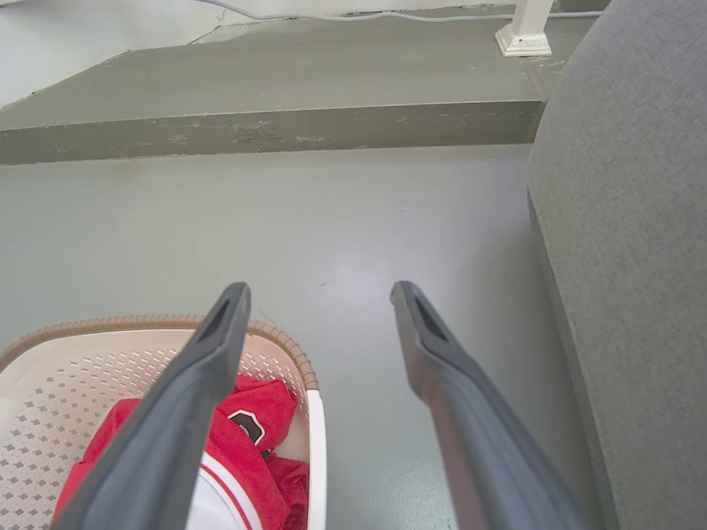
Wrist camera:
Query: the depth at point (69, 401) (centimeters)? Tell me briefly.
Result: From the lens, point (69, 401) is about 30.7 centimeters away.
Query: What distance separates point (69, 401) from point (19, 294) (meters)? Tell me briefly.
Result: The actual distance between point (69, 401) and point (19, 294) is close to 0.283 meters.
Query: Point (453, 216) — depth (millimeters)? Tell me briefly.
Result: The distance between the lens and point (453, 216) is 519 millimeters.
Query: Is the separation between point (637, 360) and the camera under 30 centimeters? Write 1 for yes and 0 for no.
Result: 1
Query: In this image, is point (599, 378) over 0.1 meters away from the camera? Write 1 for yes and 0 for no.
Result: 1
